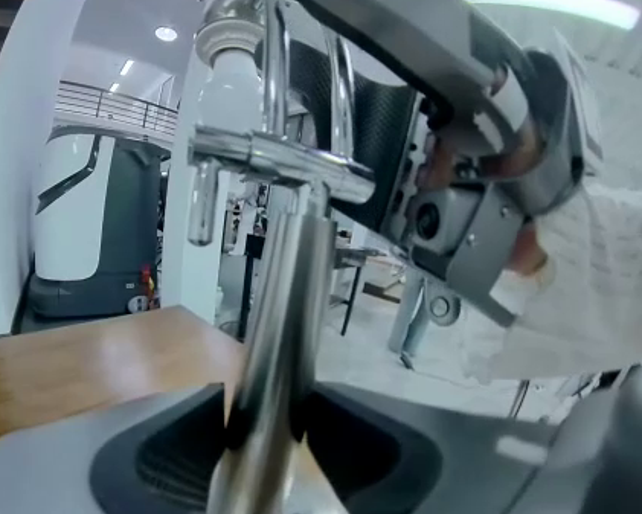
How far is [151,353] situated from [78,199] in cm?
103.6

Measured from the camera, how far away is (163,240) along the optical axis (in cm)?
92.3

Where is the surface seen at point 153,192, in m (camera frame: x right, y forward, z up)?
(-0.865, 0.987, 0.361)

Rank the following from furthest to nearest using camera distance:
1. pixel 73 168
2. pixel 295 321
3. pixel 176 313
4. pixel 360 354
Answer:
pixel 360 354
pixel 73 168
pixel 176 313
pixel 295 321

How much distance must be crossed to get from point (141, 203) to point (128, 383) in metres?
1.110

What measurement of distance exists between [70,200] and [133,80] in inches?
238.46

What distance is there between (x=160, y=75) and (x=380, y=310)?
683.0 centimetres

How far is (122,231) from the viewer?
877mm

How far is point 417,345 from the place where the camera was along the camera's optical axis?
1953mm

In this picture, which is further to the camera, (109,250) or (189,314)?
(109,250)

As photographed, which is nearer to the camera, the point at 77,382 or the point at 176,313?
the point at 77,382

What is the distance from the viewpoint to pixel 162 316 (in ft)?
1.206

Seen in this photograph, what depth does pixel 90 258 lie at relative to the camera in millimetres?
754

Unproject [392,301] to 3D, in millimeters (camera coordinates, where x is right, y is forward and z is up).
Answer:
(1142, 3661, -682)

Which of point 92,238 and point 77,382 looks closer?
point 77,382

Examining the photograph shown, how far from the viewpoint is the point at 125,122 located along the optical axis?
3.476 m

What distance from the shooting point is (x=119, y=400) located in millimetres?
164

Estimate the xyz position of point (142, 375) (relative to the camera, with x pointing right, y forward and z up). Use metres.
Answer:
(-0.220, 0.213, -0.155)

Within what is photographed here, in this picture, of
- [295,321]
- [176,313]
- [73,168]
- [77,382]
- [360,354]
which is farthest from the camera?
[360,354]

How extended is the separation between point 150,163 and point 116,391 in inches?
47.17

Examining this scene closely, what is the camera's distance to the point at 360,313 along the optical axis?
9.355 ft

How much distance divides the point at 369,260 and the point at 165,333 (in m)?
1.962

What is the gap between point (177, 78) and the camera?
4.095m
